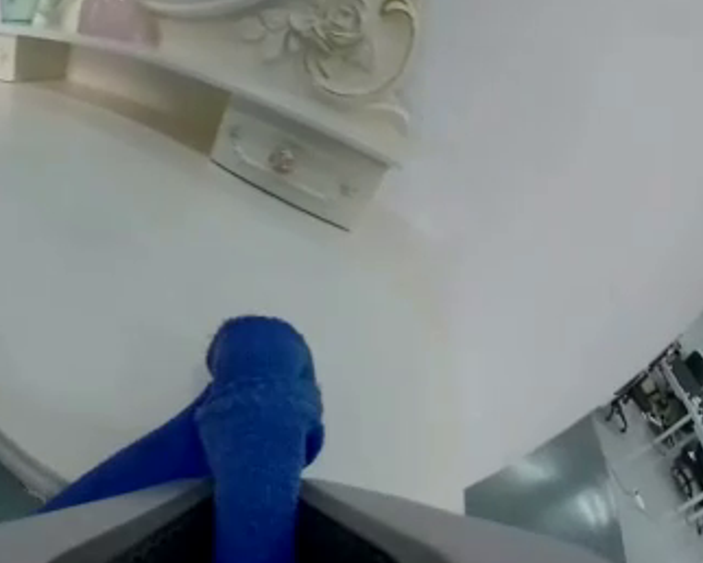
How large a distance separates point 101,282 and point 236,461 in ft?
0.455

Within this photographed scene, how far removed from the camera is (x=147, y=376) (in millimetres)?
126

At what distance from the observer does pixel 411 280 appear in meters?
0.339

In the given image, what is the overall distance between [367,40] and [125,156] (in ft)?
0.959

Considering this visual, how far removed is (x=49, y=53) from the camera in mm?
327

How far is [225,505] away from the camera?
0.070 m

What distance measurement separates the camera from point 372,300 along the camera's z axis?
274 millimetres

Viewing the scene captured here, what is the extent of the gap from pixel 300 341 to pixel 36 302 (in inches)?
5.48

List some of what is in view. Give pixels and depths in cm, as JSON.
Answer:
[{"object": "tabletop", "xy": [101, 236], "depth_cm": 17.3}, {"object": "cloth", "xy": [256, 413], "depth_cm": 8.6}]

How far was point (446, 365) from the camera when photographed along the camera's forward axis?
0.260 m

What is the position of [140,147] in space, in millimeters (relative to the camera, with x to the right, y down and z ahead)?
(-213, -150, 292)

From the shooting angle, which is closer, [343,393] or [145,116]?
[343,393]

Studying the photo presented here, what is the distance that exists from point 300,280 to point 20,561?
22.4 cm

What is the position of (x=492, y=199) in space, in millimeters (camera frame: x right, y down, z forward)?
(177, -102, 418)

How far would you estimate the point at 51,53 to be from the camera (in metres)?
0.330

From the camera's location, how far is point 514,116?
0.369m

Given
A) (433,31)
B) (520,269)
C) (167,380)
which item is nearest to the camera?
(167,380)

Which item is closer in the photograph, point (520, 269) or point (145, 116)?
point (145, 116)
